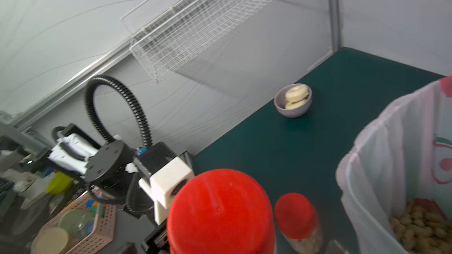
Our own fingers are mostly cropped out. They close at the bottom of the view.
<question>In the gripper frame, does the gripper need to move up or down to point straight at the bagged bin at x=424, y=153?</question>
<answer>Down</answer>
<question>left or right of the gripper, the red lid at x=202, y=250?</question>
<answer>Left</answer>
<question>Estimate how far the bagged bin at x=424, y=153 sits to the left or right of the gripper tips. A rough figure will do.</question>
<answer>26 centimetres right</answer>
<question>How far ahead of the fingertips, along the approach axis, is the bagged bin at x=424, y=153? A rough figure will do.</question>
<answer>16 centimetres</answer>
